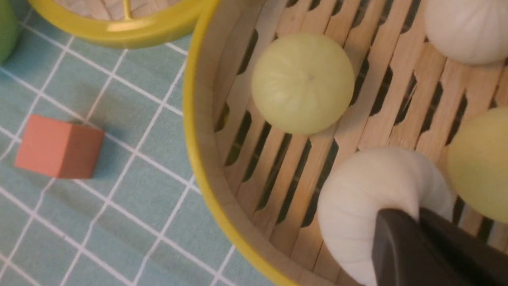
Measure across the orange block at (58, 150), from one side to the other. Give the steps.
Physical size ≈ 3.5 cm
Edge pixels: (53, 176), (65, 122)
Size in the image = √((65 − 53)² + (176 − 122)²) = 55 px
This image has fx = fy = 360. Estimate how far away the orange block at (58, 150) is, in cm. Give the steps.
Depth = focal length × physical size / size in the image = 360 × 3.5 / 55 = 22.9 cm
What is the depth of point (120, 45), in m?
0.259
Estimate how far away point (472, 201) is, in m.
0.163
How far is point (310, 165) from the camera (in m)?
0.199
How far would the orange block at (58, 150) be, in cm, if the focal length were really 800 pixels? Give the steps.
Depth = focal length × physical size / size in the image = 800 × 3.5 / 55 = 50.9 cm
